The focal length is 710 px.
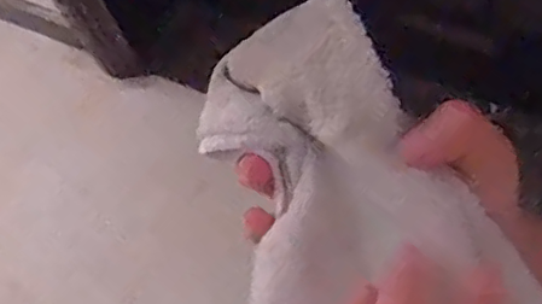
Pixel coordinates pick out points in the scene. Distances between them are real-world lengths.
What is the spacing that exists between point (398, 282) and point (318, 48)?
3.60 inches

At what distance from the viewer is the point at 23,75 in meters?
1.767

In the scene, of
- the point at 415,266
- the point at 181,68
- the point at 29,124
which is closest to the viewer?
the point at 415,266

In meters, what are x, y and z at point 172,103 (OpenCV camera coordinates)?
(-0.229, -0.113, 1.667)

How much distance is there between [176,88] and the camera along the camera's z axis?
1667 mm

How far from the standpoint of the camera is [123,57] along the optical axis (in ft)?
5.132

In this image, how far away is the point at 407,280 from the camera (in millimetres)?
251

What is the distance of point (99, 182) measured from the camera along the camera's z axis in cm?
167.6

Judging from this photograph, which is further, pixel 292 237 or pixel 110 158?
pixel 110 158

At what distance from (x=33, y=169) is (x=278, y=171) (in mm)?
1540

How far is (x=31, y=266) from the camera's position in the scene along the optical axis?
163.6 centimetres

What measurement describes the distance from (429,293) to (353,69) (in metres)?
0.087

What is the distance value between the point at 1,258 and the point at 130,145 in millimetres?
386

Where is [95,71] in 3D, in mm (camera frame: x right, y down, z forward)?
(-416, -191, 1727)

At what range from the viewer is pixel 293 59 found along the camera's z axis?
0.270 m

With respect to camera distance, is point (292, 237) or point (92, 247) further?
point (92, 247)

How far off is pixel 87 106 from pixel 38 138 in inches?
5.63

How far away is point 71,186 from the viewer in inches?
66.62

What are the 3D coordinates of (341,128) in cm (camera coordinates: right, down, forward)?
(2.6, -0.9, 26.3)

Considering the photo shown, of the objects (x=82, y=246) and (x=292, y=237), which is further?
(x=82, y=246)

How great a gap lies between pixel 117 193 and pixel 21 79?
385mm

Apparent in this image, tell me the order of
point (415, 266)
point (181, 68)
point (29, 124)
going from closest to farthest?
point (415, 266), point (181, 68), point (29, 124)

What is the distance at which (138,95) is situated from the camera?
66.37 inches
